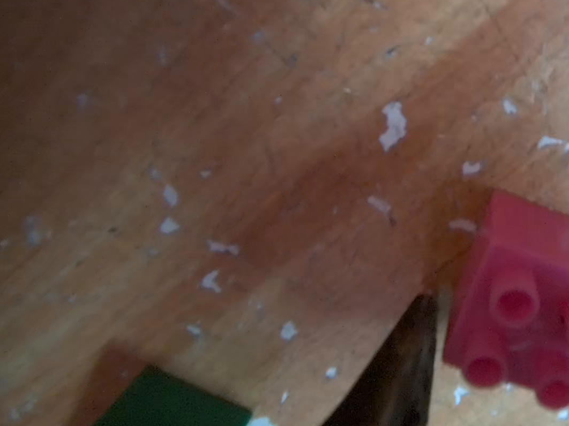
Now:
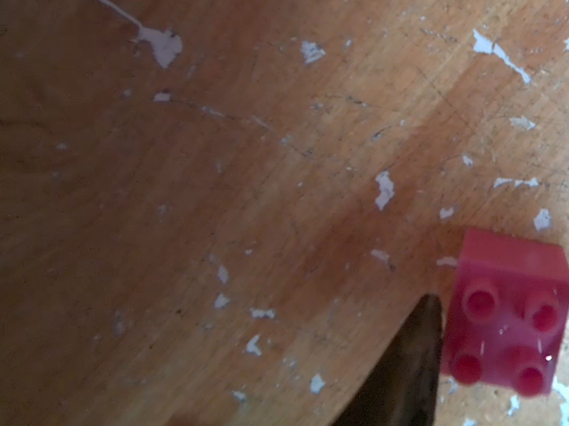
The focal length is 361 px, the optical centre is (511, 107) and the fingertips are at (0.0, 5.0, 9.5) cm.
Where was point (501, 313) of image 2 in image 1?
[539, 316]
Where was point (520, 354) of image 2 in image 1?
[551, 364]
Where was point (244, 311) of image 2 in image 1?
[199, 241]
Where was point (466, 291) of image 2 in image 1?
[497, 286]
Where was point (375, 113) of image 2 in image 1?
[392, 21]
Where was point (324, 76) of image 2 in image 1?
out of view
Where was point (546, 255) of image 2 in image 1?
out of view
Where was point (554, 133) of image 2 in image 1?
out of view
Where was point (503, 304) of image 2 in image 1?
[543, 307]
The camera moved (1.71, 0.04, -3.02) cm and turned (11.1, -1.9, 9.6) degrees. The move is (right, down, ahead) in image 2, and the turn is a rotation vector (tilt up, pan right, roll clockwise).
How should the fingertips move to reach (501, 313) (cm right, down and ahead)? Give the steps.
Match in image 1: (539, 316)
Lens distortion: small
With the camera's turn undone = (539, 316) rotated by (-11.1, 1.9, -9.6) degrees = (602, 413)
Disparity in x = 602 - 501 = 101 px
Pixels from centre = 602 - 511 = 91 px
Depth = (focal length * move right - pixels from centre * move ahead) / disparity = (361 * 1.71 - 91 * (-3.02)) / 101 = (617.31 - (-274.82)) / 101 = 892.13 / 101 = 8.8 cm
Right of the camera ≈ -0.2 cm
Down from the camera ≈ 4.7 cm
From the fingertips = (right, down, depth) - fingertips = (-0.2, 4.7, 8.8) - (0.0, 5.0, 9.5) = (-0.2, -0.3, -0.7) cm
Would closing now pinch that exact spot? yes
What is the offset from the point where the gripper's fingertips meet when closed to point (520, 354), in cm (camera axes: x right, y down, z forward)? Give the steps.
Match in image 1: (551, 364)
Lens distortion: small
With the camera's turn undone = (551, 364) rotated by (-11.1, 1.9, -9.6) degrees = (629, 476)
Disparity in y = 476 - 354 = 122 px
Pixels from centre = 476 - 107 = 369 px
Depth = (focal length * move down - pixels from centre * move ahead) / disparity = (361 * 0.04 - 369 * (-3.02)) / 122 = (14.44 - (-1114.38)) / 122 = 1128.82 / 122 = 9.3 cm
Right of the camera ≈ 0.2 cm
Down from the camera ≈ 6.0 cm
From the fingertips = (right, down, depth) - fingertips = (0.2, 6.0, 9.3) - (0.0, 5.0, 9.5) = (0.2, 1.0, -0.2) cm
Would closing now pinch that exact spot? yes
